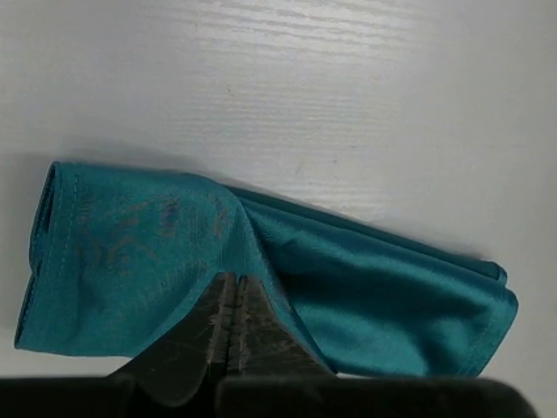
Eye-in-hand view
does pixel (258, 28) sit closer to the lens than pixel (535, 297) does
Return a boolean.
True
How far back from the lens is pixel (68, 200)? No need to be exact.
172 millimetres.
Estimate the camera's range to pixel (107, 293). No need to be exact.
197 millimetres.
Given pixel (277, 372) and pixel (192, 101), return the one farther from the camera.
Pixel (192, 101).
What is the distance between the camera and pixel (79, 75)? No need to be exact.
190 millimetres.
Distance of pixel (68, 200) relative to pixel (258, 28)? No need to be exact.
102 millimetres.
